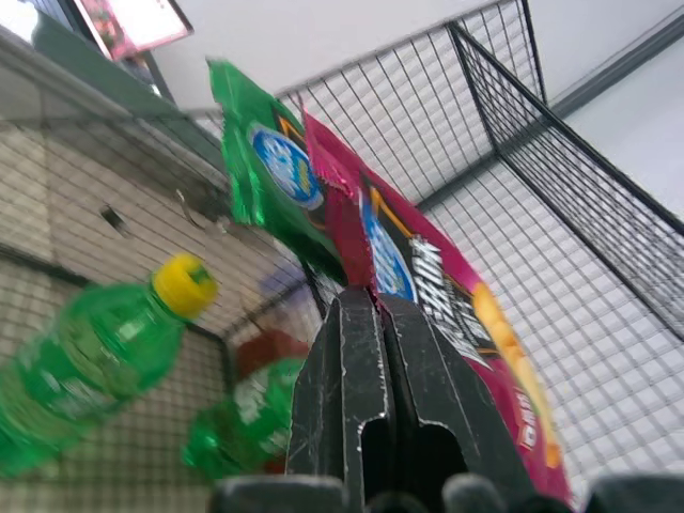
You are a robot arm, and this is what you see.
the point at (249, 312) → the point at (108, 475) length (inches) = 10.7
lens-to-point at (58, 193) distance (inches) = 15.1
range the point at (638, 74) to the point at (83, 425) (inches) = 36.5
